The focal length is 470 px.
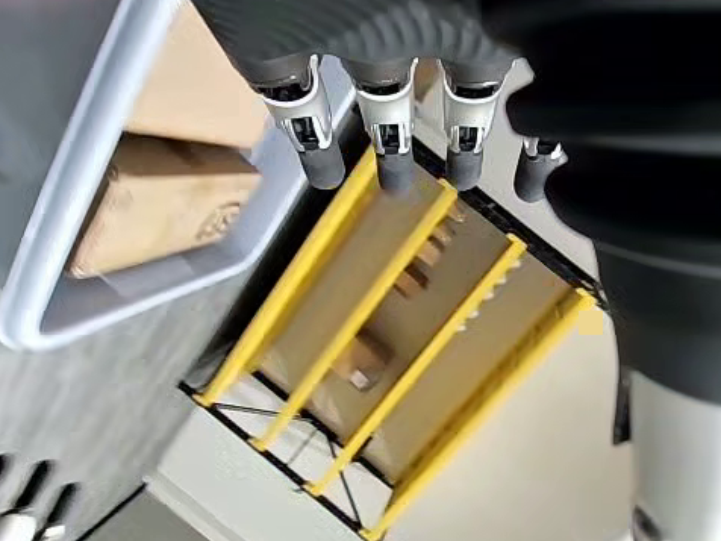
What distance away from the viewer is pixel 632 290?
0.198ft

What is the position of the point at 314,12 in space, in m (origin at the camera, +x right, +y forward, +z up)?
(-0.008, 0.086, 0.045)

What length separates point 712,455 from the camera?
0.058 m

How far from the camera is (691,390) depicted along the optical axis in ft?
0.190

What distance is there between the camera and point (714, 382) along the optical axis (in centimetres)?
5.5

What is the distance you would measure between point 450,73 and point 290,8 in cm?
5.8

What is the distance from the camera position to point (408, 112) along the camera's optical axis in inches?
6.16

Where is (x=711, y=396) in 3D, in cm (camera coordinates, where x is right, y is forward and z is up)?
(4.5, 5.6, -1.6)

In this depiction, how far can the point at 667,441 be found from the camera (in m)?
0.063

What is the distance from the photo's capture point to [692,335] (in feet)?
0.181

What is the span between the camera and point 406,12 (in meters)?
0.080

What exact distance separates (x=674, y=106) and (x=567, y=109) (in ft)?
0.042

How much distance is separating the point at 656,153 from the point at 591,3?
0.061 feet

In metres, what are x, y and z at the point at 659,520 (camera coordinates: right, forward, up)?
(0.046, 0.067, -0.039)

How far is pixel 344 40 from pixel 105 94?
27.3 centimetres

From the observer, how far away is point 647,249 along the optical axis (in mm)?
55

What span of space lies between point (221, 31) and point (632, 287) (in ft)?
0.296
